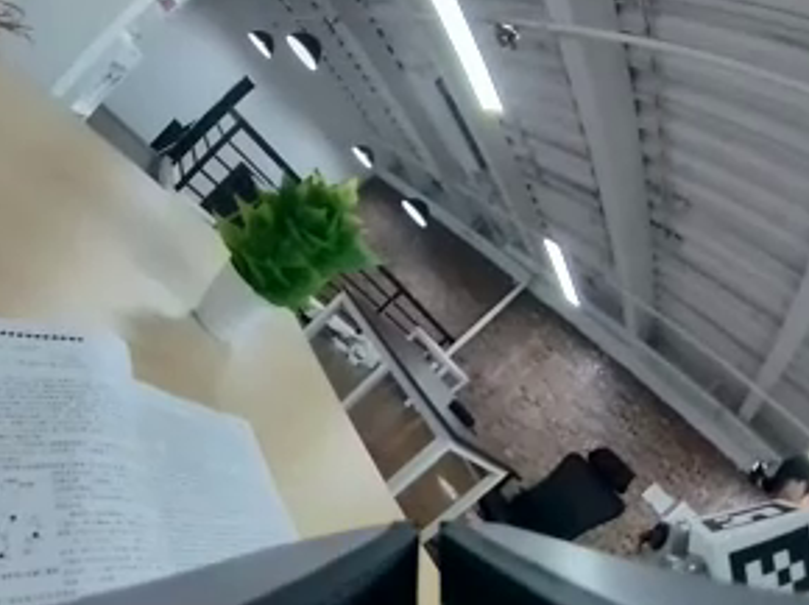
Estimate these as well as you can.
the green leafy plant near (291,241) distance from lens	21 in
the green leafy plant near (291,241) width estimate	7 in
